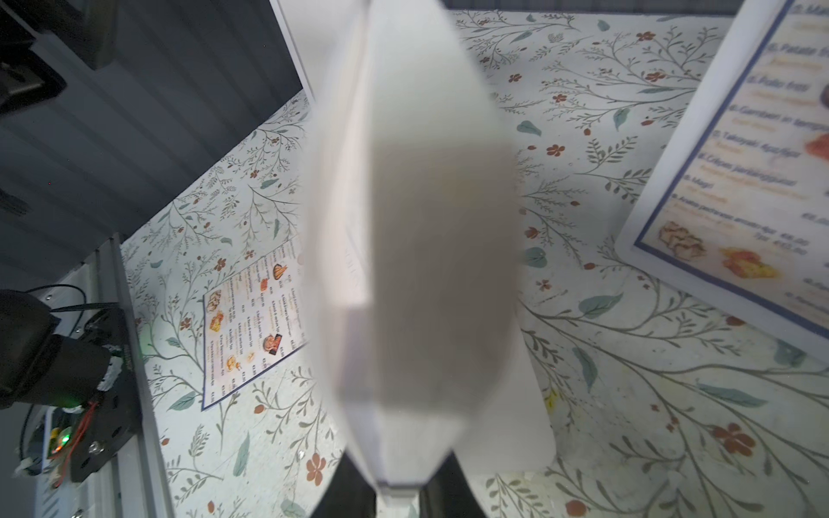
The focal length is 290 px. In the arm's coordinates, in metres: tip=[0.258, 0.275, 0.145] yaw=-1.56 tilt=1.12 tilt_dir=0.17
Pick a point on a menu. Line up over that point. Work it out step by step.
Menu: pixel (254, 331)
Spot straight below the gripper: (462, 453)
Offset right in the image ≈ -0.206 m
Offset up in the image ≈ 0.103 m
Image right, in the arm's axes = (cos(yaw), sin(yaw)) = (cos(-1.56), sin(-1.56)) = (0.011, -1.000)
Image up, in the arm's axes = (-sin(yaw), cos(yaw)) = (1.000, 0.011)
Move = offset right × image right + offset up × image up = -0.206 × (0.011, -1.000) + 0.103 × (1.000, 0.011) = (0.101, 0.207) m
New position = tip + move = (0.258, 0.275) + (0.101, 0.207) = (0.359, 0.482) m
Distance to move = √(0.101² + 0.207²) = 0.230 m
Lined up before the move (within 0.02 m)? 0.230 ≥ 0.02, so no
